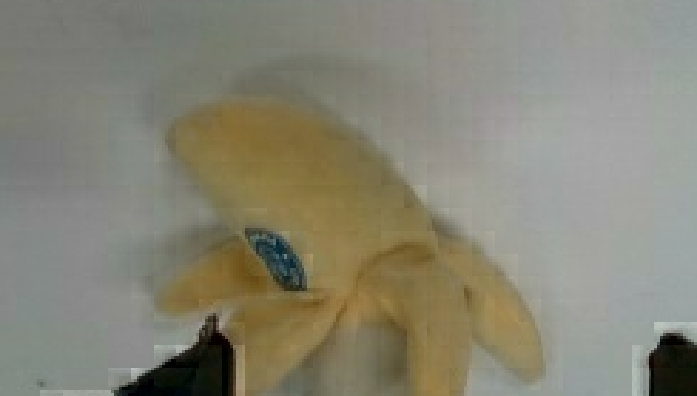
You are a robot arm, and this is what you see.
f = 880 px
Please verify whether the lens is less than 100 mm from the surface at (632, 81). Return a boolean. false
Please verify whether the lens is less than 100 mm from the surface at (348, 89). Return a boolean. false
Please verify whether the lens is less than 100 mm from the surface at (416, 55). Return a boolean. false
Please verify whether the lens is less than 300 mm from the surface at (376, 360). Return a boolean. true
Please verify whether the lens is less than 600 mm from the surface at (502, 86). Return a boolean. true
Please verify whether the lens is less than 100 mm from the surface at (89, 348). Return a boolean. false
